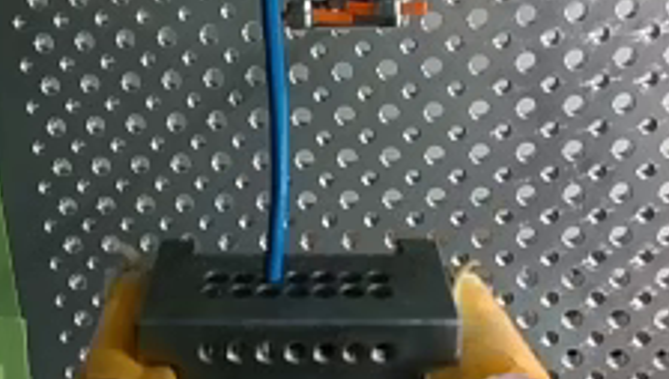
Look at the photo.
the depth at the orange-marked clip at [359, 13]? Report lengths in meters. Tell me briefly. Close to 0.242 metres.
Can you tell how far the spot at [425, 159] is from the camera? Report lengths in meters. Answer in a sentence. I'd estimate 0.413 metres.
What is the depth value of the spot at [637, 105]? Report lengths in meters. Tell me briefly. 0.397 metres.
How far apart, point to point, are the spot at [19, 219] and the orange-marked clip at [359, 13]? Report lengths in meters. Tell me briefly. Estimated: 0.266 metres.
